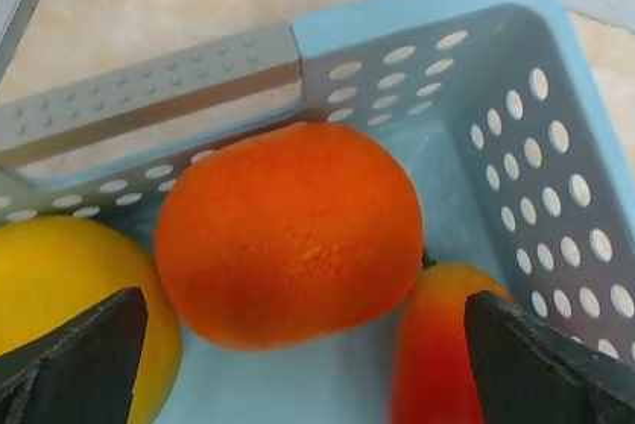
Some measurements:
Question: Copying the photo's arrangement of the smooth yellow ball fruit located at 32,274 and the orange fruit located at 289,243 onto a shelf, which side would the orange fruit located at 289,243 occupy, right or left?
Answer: right

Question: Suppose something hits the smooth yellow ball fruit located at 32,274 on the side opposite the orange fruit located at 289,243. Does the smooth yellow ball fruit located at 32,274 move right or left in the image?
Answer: right

